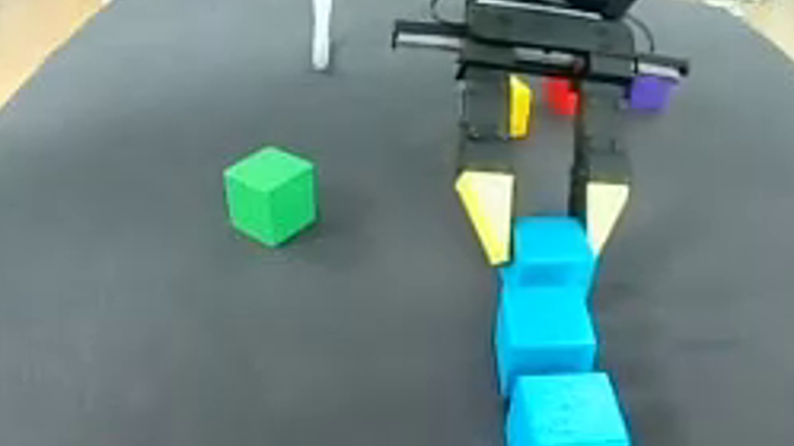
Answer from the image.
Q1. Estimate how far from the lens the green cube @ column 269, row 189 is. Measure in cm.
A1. About 27.6 cm

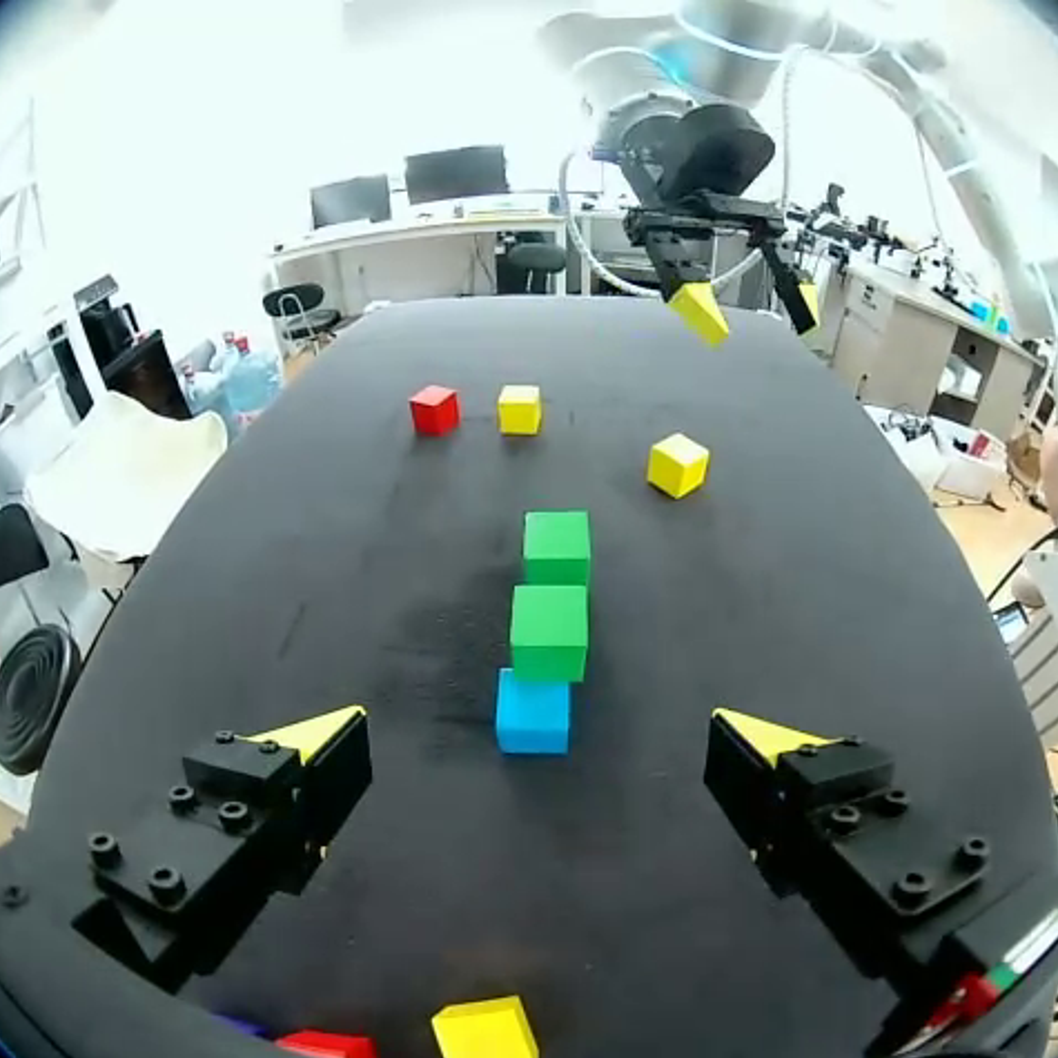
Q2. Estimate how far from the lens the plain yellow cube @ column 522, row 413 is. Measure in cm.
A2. About 37.4 cm

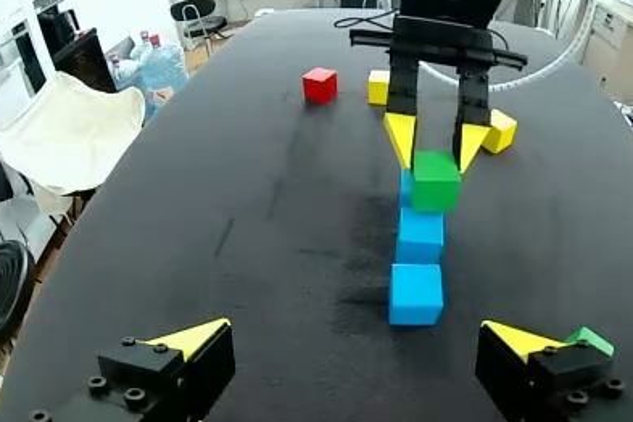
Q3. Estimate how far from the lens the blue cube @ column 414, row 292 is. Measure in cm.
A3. About 19.7 cm

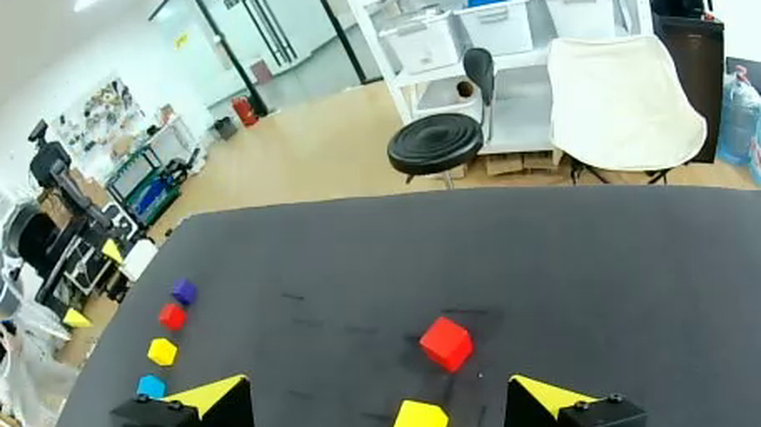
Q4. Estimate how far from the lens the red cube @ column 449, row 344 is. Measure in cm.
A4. About 27.3 cm

